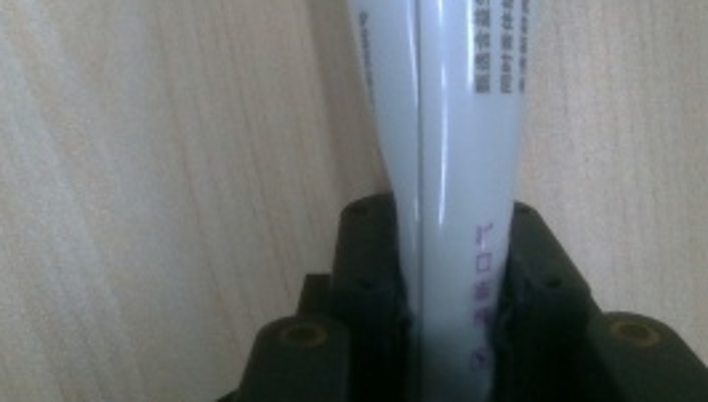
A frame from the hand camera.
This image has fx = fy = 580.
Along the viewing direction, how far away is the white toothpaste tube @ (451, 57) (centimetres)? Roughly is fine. 7 cm
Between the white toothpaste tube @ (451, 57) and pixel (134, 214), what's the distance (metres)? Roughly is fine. 0.07 m
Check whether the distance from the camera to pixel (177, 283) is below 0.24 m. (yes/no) Yes
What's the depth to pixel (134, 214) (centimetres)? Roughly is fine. 11 cm
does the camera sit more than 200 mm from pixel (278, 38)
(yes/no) No
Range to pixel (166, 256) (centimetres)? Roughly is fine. 11 cm
